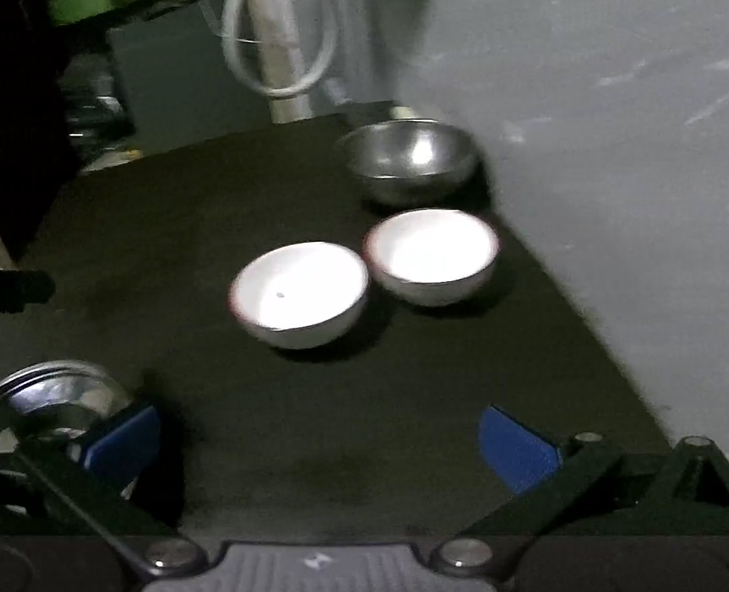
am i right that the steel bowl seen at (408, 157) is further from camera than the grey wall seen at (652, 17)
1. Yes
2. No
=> 1.
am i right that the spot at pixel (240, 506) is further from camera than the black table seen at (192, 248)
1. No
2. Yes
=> 1.
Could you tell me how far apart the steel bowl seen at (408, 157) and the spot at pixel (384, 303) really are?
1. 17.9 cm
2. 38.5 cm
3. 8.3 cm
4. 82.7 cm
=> 1.
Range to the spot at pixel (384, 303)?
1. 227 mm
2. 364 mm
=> 2.
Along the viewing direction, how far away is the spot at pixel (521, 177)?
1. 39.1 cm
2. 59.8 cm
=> 1.
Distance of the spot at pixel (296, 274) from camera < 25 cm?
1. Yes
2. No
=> 2.
